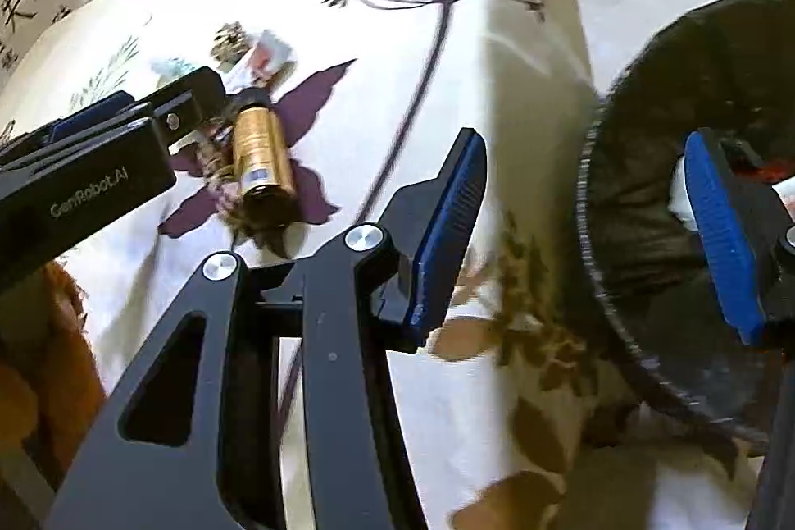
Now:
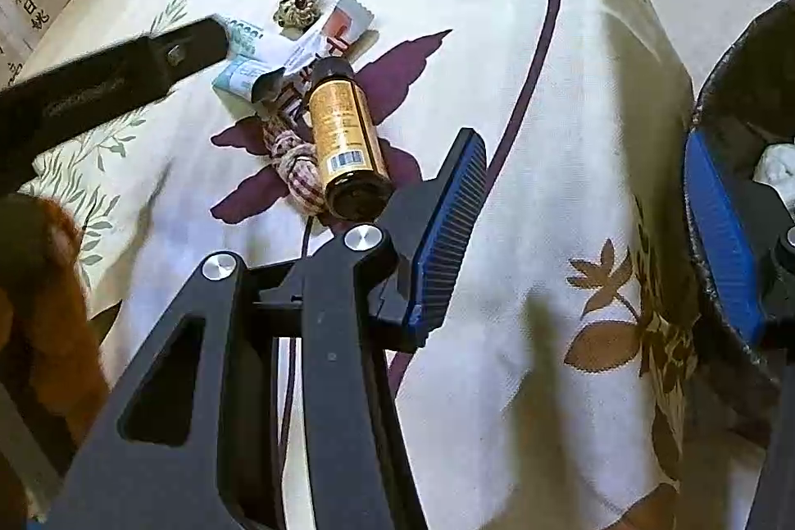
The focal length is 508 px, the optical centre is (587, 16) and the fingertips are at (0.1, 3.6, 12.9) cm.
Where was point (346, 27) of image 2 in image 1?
[268, 60]
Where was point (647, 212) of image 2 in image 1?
[531, 221]
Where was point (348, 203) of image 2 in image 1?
[262, 214]
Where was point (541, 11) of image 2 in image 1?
[431, 39]
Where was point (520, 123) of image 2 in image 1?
[404, 142]
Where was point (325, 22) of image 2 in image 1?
[251, 56]
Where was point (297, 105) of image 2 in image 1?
[228, 131]
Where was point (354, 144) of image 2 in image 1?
[264, 162]
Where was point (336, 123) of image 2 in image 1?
[251, 145]
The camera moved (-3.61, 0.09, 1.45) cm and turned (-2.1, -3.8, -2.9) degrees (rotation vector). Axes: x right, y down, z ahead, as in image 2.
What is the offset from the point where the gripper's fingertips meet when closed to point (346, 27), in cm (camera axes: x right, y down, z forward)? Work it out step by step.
Match in image 1: (268, 60)
Lens distortion: too large to triangulate
Depth ≈ 21.4 cm
Right of the camera ≈ -11.1 cm
Down from the camera ≈ 0.5 cm
Offset = (right, down, depth) − fingertips = (-11.1, 0.5, 21.4) − (0.1, 3.6, 12.9) = (-11.2, -3.1, 8.5) cm
Between the fingers? no
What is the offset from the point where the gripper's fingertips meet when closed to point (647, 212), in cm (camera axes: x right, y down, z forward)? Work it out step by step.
Match in image 1: (531, 221)
Lens distortion: too large to triangulate
Depth ≈ 16.1 cm
Right of the camera ≈ 2.0 cm
Down from the camera ≈ 6.6 cm
Offset = (right, down, depth) − fingertips = (2.0, 6.6, 16.1) − (0.1, 3.6, 12.9) = (1.9, 3.0, 3.2) cm
Between the fingers? no
